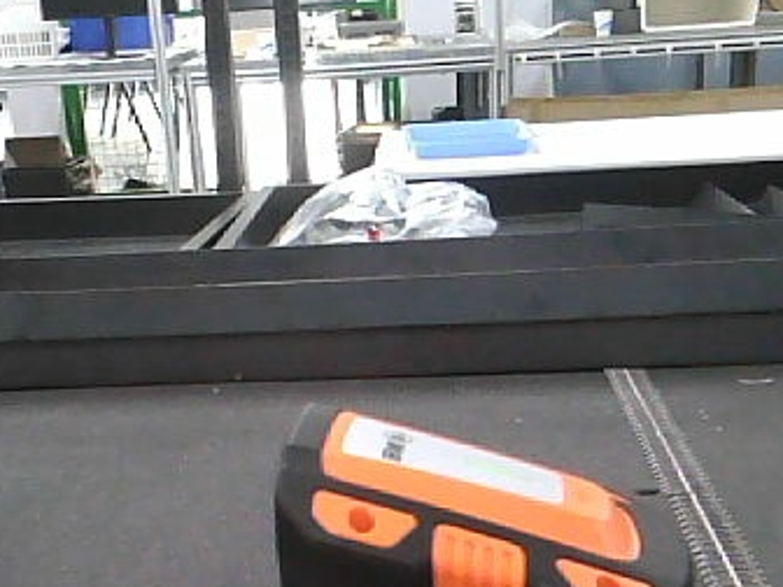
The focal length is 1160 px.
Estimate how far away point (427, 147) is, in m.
2.154
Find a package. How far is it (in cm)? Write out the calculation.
Position in the image: (371, 206)
Opposite edges: (302, 209), (486, 199)
Size in pixels = √((486 - 302)² + (209 - 199)²) = 184 px
Actual size ≈ 26.1 cm
Depth = focal length × actual size / size in pixels = 1160 × 26.1 / 184 = 164.5 cm
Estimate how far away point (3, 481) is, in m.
0.744
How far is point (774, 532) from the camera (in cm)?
60.6
